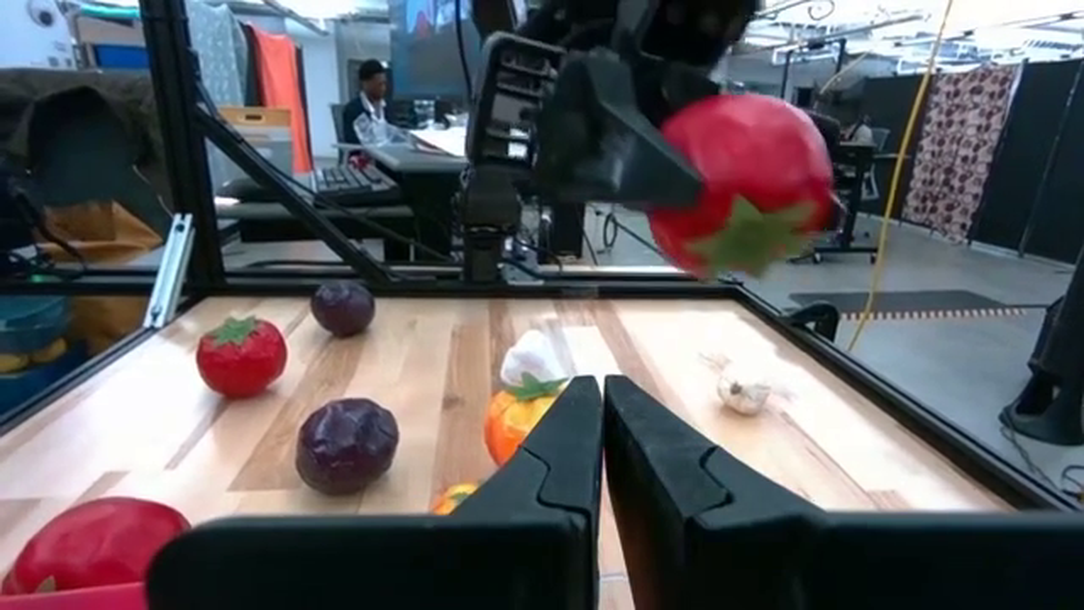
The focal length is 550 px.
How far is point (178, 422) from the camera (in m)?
0.458
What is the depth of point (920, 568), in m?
0.035
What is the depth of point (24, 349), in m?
1.096
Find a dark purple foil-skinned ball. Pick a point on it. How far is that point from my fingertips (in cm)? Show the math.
Where the fingertips would meet: pixel (602, 404), depth ≈ 10.9 cm
Dark purple foil-skinned ball: pixel (348, 434), depth ≈ 35.9 cm
Forward = object depth - fingertip depth = 35.9 - 10.9 = 25.0 cm
Right of the fingertips ≈ -14.2 cm
Down from the fingertips ≈ 6.3 cm
Distance = √(forward² + right² + down²) = √(25.0² + (-14.2)² + 6.3²) = 29.4 cm
